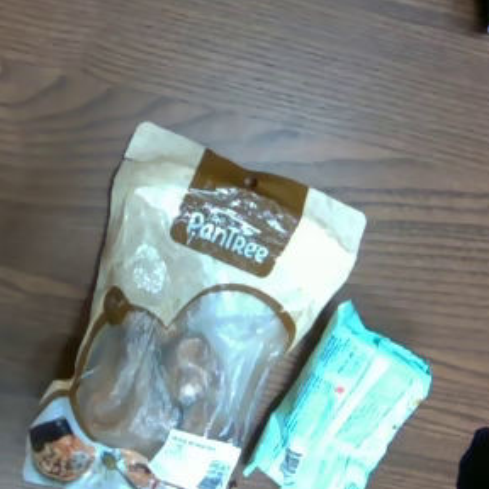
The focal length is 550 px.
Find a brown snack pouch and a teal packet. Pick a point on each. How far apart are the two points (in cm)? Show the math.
Brown snack pouch: pixel (231, 243), depth ~ 33.5 cm
Teal packet: pixel (359, 389), depth ~ 33.7 cm
Gap in the image plane ~ 11.9 cm
Depth gap = 33.7 - 33.5 = 0.2 cm
Total distance = sqrt(gap in the image plane**2 + depth gap**2) = sqrt(11.9**2 + 0.2**2) = 11.9 cm
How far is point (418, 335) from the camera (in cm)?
36.9
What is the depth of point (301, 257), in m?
0.342
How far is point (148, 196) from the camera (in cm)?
32.6
